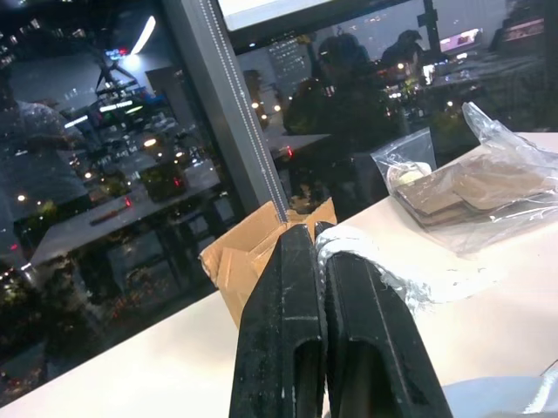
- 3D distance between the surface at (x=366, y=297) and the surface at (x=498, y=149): 61.3 centimetres
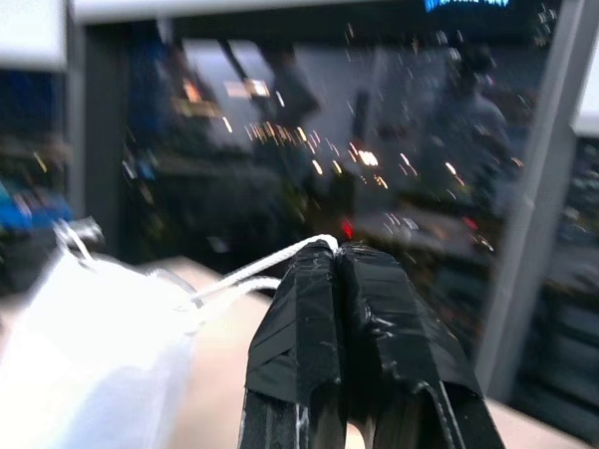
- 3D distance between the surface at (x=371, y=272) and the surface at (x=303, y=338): 2.1 centimetres
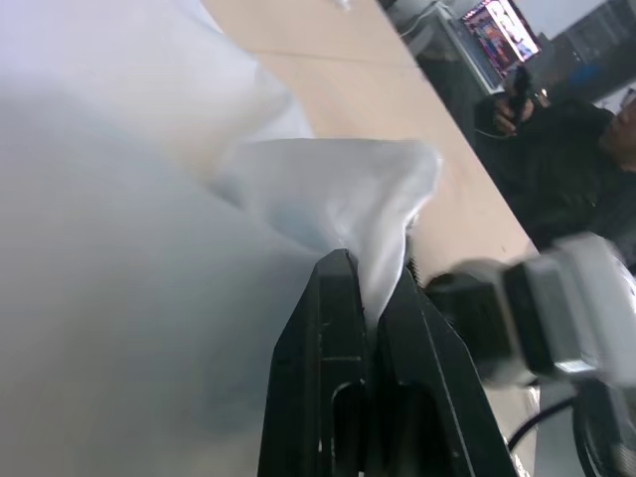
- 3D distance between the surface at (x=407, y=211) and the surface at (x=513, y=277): 7.8 centimetres
